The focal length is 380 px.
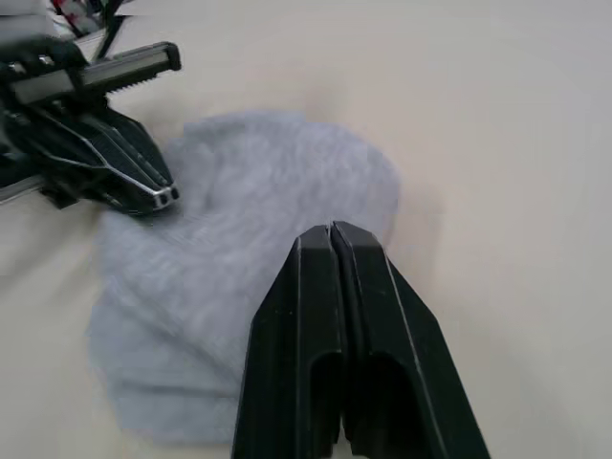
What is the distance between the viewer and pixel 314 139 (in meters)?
0.131

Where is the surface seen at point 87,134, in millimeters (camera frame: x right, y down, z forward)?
(-84, -34, 140)

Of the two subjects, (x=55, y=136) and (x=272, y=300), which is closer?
(x=272, y=300)

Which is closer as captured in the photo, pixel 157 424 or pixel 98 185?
pixel 157 424

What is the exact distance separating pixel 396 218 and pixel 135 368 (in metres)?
0.088

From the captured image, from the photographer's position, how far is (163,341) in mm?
98

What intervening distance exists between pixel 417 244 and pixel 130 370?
3.62 inches

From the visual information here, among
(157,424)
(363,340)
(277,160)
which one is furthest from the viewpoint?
(277,160)

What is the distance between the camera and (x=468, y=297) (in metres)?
0.109

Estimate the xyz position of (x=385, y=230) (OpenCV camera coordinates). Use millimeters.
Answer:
(24, 2, 118)

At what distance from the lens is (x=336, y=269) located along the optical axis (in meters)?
0.070

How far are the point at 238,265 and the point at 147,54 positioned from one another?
0.454 ft

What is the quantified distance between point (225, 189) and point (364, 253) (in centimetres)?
7.2

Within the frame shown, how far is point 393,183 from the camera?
0.123 metres

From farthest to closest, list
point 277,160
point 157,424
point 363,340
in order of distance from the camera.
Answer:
point 277,160 > point 157,424 > point 363,340

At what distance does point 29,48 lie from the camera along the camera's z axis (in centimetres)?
14.6

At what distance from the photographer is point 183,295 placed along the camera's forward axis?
0.327ft

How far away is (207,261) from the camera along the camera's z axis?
10.6cm

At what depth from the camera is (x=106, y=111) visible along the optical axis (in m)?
0.157

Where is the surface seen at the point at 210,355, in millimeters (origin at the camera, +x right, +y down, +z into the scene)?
(-24, 31, 89)

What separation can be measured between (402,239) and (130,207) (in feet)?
0.315

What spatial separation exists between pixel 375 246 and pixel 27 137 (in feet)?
0.469

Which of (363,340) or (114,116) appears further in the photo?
(114,116)
